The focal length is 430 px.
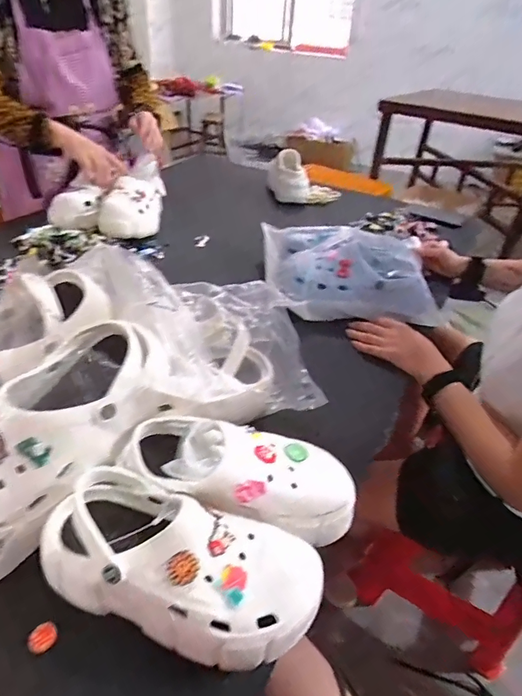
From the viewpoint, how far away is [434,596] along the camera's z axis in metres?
1.076

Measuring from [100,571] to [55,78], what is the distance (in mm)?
1082

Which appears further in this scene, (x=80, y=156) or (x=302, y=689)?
(x=80, y=156)

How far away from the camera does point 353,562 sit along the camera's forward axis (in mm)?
1149

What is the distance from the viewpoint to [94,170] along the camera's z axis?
3.144ft

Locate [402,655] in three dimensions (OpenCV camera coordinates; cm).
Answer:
(34.4, 74.8, 104.5)

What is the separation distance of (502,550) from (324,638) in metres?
0.594

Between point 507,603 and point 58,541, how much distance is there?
90.0 cm

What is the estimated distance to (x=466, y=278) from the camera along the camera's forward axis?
95.2 cm

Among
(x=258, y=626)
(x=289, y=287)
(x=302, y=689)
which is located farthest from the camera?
(x=289, y=287)

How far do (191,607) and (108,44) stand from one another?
1.251 meters

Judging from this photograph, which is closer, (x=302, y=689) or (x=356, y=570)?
(x=302, y=689)

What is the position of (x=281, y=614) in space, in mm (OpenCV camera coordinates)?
(16, 212, 342)

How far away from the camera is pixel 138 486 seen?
15.92 inches

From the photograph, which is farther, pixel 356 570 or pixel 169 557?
pixel 356 570

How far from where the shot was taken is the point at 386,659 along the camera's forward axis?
1059 mm

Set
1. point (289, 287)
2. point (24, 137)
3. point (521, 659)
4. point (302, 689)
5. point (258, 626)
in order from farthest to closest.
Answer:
point (521, 659), point (24, 137), point (289, 287), point (302, 689), point (258, 626)

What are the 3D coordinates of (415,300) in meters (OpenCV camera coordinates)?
(0.283, -0.087, 0.785)

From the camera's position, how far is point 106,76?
1.075 m

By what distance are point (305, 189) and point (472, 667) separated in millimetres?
1274

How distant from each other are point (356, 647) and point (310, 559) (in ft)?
3.044

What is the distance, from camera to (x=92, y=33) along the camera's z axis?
1032mm

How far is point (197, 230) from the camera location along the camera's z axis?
4.062ft
